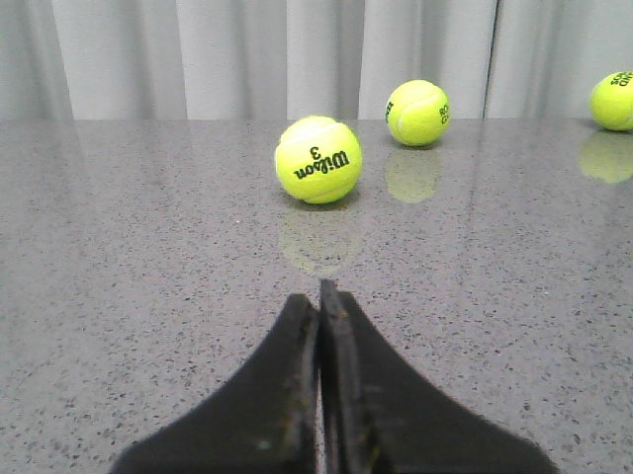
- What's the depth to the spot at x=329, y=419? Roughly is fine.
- Approx. 10 cm.
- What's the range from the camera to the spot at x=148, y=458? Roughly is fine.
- Approx. 5 cm.
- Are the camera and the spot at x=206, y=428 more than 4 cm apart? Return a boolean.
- True
